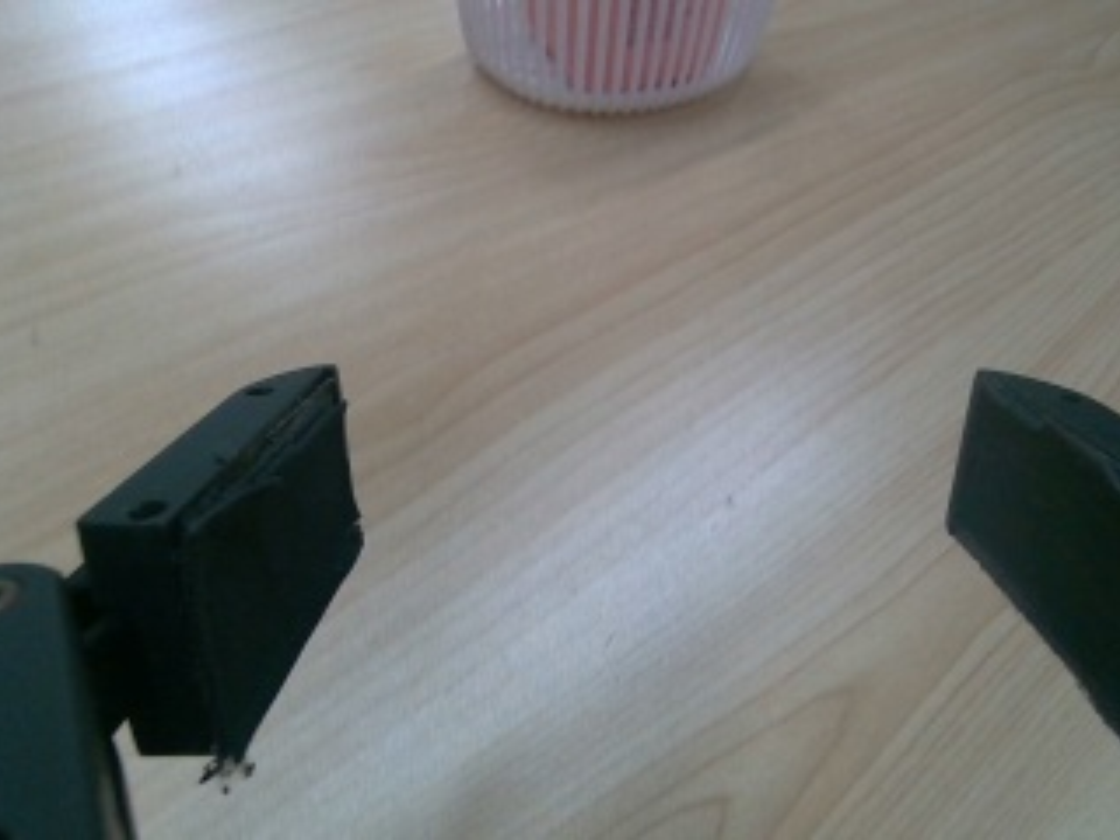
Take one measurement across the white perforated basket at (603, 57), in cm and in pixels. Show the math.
True size ≈ 10.9 cm
Edge pixels: (474, 56), (750, 56)
Apparent size = 750 − 474 = 276 px
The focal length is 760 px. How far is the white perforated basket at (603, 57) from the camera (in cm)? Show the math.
Distance from the camera = focal length × true size / apparent size = 760 × 10.9 / 276 = 30.0 cm
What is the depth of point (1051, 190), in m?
0.299
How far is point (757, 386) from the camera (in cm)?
22.7
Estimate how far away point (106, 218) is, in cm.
24.6
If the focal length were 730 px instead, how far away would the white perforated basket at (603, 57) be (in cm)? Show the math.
Distance from the camera = focal length × true size / apparent size = 730 × 10.9 / 276 = 28.8 cm
